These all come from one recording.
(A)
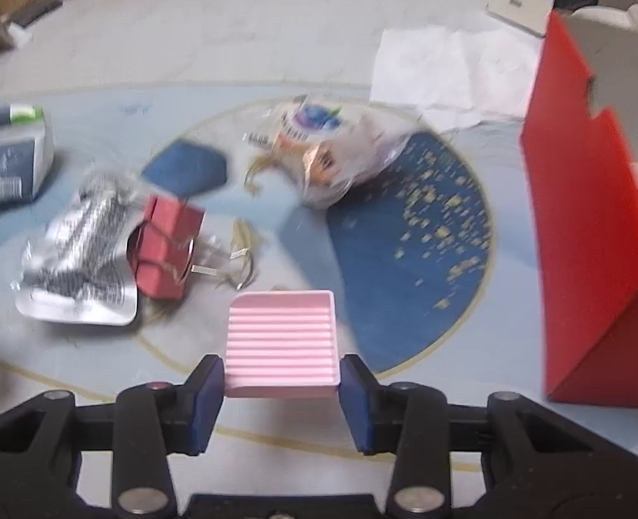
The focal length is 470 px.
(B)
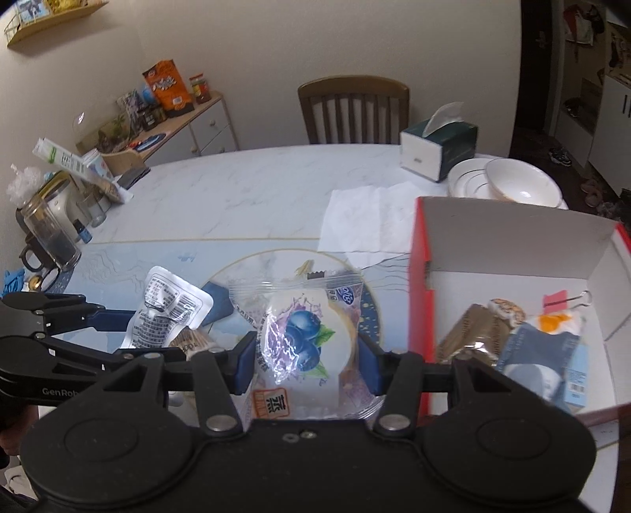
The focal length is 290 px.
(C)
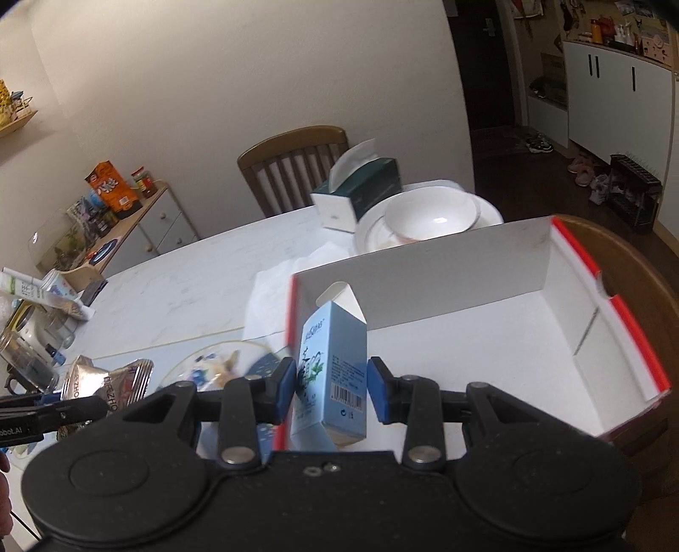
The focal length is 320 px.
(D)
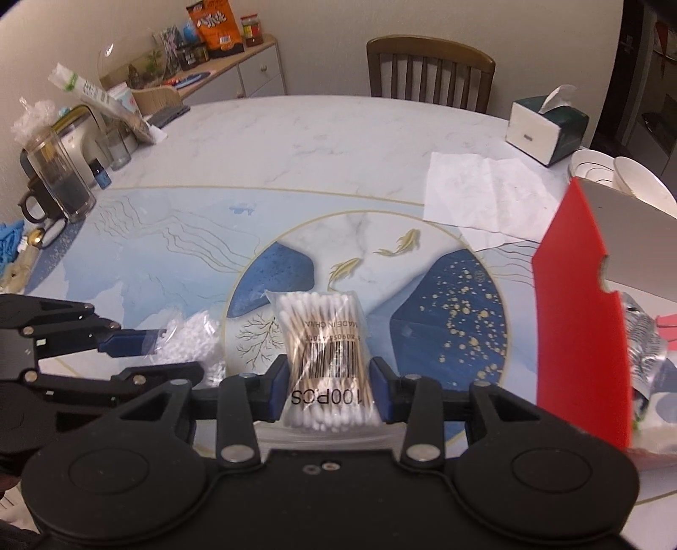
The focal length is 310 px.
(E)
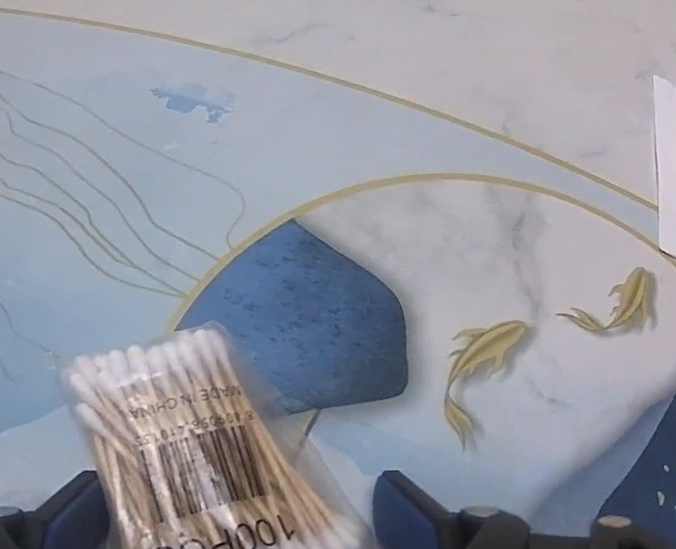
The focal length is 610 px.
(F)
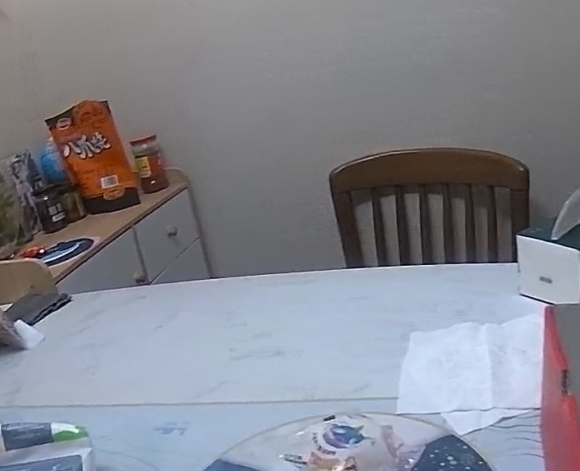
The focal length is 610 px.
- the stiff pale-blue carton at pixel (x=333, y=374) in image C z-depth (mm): 129
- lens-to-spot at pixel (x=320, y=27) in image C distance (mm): 821
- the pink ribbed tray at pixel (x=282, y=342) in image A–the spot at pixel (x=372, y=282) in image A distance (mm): 108
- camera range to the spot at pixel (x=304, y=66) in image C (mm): 926
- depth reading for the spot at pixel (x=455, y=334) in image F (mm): 589
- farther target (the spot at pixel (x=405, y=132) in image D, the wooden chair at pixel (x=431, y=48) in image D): wooden chair at pixel (x=431, y=48) in image D
